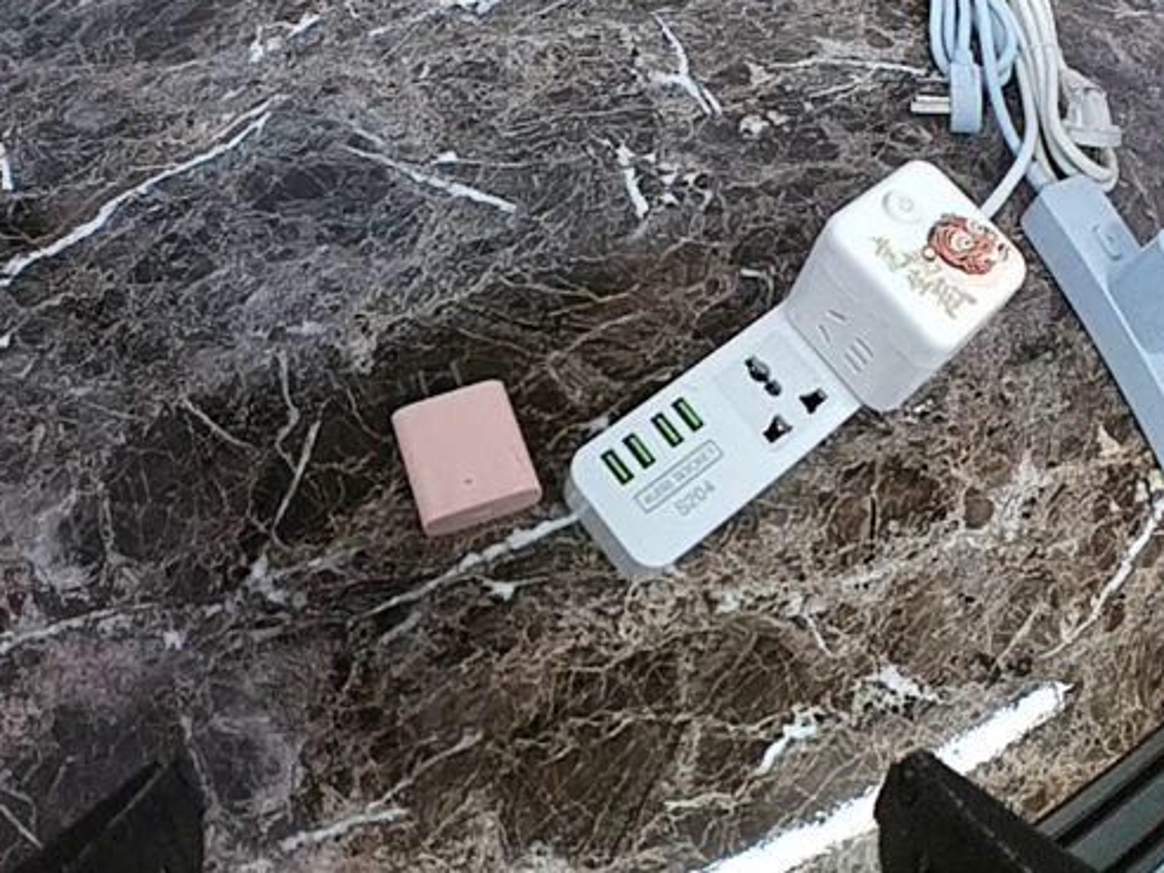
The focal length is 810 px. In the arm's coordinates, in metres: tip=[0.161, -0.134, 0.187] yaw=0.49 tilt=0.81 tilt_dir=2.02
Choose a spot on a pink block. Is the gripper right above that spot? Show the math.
Pink block: pixel (469, 467)
Where the gripper would land: (526, 747)
Gap right in the image: about -0.018 m
Gap up in the image: about 0.094 m
Image right, in the arm's axes = (cos(yaw), sin(yaw)) = (cos(0.49), sin(0.49)) = (0.882, 0.471)
Image up, in the arm's axes = (-sin(yaw), cos(yaw)) = (-0.471, 0.882)
Move = gap right * image right + gap up * image up = -0.018 * (0.882, 0.471) + 0.094 * (-0.471, 0.882) = (-0.060, 0.074) m
Goal = tip + move = (0.161, -0.134) + (-0.060, 0.074) = (0.101, -0.060) m
Distance to move = sqrt((-0.060)^2 + 0.074^2) = 0.095 m
Lined up (within 0.02 m)? 0.095 >= 0.02, so no
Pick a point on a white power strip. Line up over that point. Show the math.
White power strip: pixel (696, 455)
Where the gripper would land: (526, 747)
Gap right in the image: about 0.058 m
Gap up in the image: about 0.095 m
Image right, in the arm's axes = (cos(yaw), sin(yaw)) = (cos(0.49), sin(0.49)) = (0.882, 0.471)
Image up, in the arm's axes = (-sin(yaw), cos(yaw)) = (-0.471, 0.882)
Move = gap right * image right + gap up * image up = 0.058 * (0.882, 0.471) + 0.095 * (-0.471, 0.882) = (0.006, 0.111) m
Goal = tip + move = (0.161, -0.134) + (0.006, 0.111) = (0.167, -0.023) m
Distance to move = sqrt(0.006^2 + 0.111^2) = 0.111 m
Lined up already (within 0.02 m)? 0.111 >= 0.02, so no
